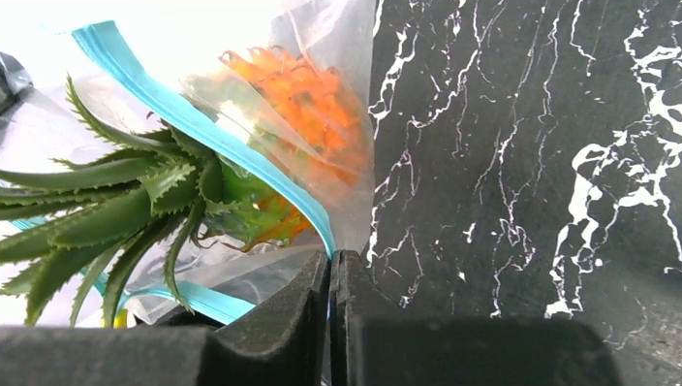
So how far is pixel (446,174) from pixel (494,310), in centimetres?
roughly 11.2cm
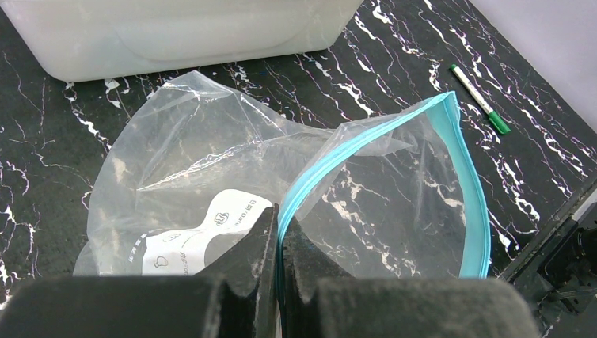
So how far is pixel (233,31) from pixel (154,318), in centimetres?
roughly 38.8cm
